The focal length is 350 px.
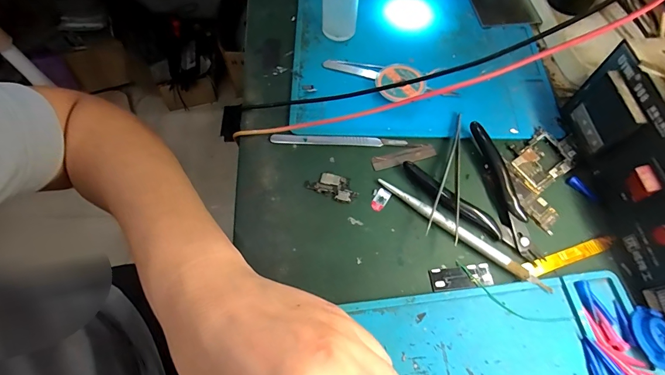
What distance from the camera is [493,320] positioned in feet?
0.795

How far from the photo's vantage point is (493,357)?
232 millimetres

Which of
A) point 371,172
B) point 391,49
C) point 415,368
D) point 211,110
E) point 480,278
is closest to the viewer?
point 415,368

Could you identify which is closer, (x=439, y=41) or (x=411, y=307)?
(x=411, y=307)

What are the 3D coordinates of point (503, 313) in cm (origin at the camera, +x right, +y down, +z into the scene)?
(11.9, 8.8, 24.5)

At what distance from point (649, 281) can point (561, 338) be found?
0.242ft

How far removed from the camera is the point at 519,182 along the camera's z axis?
291 mm

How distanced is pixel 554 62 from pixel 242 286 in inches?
14.67

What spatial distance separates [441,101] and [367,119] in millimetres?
73

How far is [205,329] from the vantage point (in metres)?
0.164

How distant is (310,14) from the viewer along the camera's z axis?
37.7cm

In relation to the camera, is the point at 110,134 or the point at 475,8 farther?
the point at 475,8

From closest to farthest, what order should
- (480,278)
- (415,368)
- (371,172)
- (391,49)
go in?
(415,368) → (480,278) → (371,172) → (391,49)

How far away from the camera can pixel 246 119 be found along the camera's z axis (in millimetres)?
320

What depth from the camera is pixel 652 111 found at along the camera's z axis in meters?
0.232

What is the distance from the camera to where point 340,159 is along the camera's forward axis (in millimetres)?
303

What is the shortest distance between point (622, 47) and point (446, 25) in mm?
163

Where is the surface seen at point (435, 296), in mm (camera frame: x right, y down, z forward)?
(73, 77, 247)

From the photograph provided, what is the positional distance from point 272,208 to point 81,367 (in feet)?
0.710

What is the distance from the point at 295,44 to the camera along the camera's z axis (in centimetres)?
35.8

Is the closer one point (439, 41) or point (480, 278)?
point (480, 278)

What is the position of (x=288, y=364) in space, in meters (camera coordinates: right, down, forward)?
(-0.019, 0.076, 0.149)

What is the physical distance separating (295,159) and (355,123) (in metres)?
0.063
